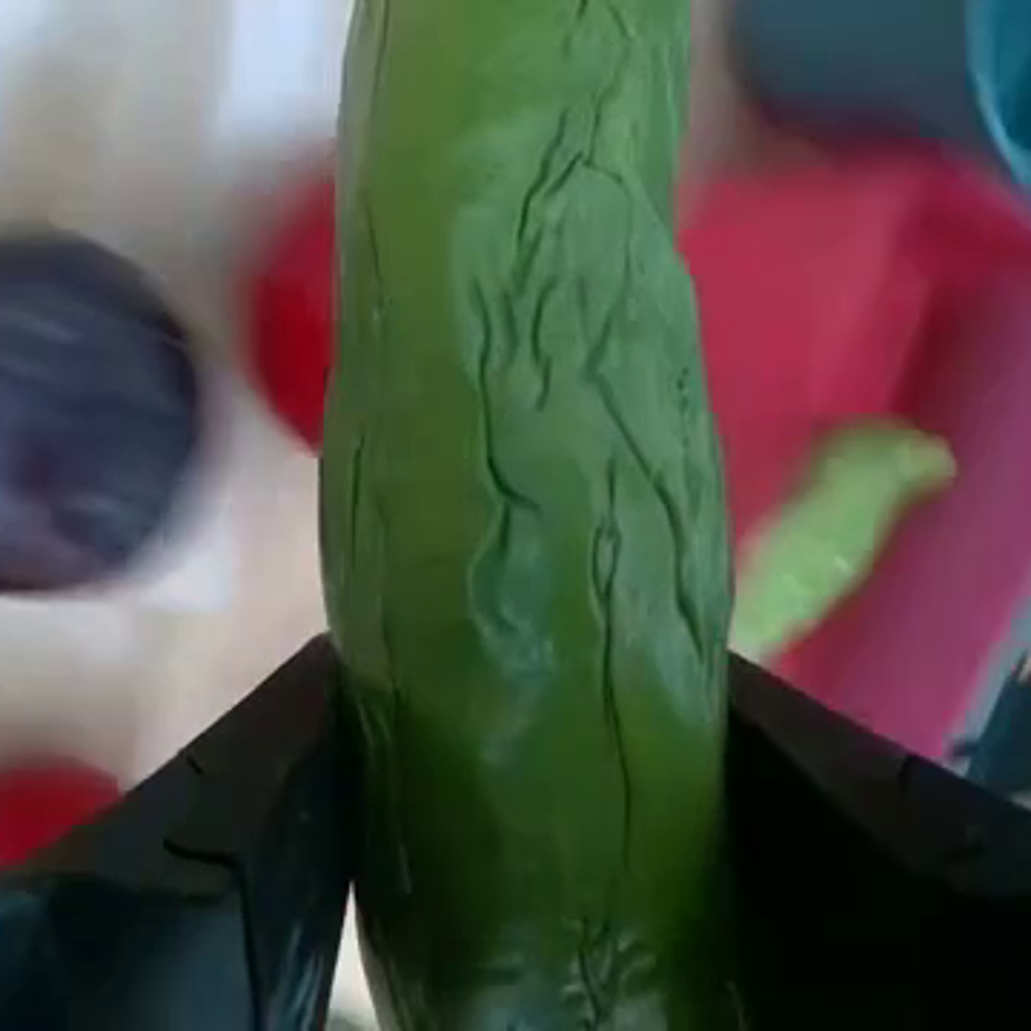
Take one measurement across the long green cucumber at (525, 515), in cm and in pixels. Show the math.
Actual span ≈ 3.4 cm
Opposite edges: (321, 522), (722, 509)
Span in the image = √((722 − 321)² + (522 − 509)²) = 401 px
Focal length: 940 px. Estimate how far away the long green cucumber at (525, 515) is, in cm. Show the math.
Depth = focal length × actual span / span in the image = 940 × 3.4 / 401 = 8.0 cm
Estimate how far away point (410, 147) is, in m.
0.07
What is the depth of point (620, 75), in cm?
7.5
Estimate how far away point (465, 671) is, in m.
0.07
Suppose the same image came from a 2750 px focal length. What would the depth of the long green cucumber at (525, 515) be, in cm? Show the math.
Depth = focal length × actual span / span in the image = 2750 × 3.4 / 401 = 23.3 cm
